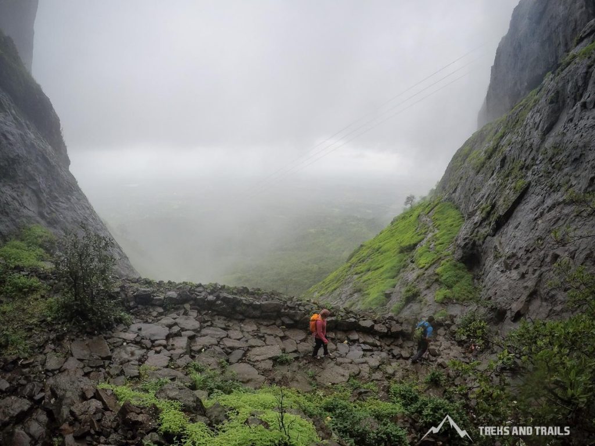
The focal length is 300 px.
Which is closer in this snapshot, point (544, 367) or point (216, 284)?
point (544, 367)

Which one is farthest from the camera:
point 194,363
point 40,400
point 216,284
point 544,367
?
point 216,284

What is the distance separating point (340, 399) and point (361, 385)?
170 centimetres

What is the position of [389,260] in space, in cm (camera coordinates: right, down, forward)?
(870, 354, 2797)

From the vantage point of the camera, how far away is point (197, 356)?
35.9 feet

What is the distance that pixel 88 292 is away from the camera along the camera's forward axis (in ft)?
37.2

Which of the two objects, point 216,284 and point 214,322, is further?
point 216,284

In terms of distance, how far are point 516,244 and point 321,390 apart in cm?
1072

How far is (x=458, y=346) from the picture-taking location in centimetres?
1222

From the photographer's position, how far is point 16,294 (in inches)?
450

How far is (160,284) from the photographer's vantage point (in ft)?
51.8

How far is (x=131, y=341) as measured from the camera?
11.0 meters

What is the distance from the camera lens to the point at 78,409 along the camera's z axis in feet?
21.2

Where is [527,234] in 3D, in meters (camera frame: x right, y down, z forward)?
(10.05, 0.50, 12.95)

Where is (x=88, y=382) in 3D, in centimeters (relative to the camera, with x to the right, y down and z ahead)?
(-552, 422, 780)

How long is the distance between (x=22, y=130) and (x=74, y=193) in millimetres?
7490

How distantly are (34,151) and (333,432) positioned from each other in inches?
1453

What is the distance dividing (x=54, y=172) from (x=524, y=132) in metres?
41.9

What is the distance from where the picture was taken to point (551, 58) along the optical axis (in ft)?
84.9

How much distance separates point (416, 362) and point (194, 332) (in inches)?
360

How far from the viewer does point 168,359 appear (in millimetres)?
10305

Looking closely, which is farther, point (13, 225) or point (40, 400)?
point (13, 225)

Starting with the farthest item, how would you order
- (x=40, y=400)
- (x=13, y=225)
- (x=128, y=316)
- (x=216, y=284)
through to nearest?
(x=13, y=225), (x=216, y=284), (x=128, y=316), (x=40, y=400)
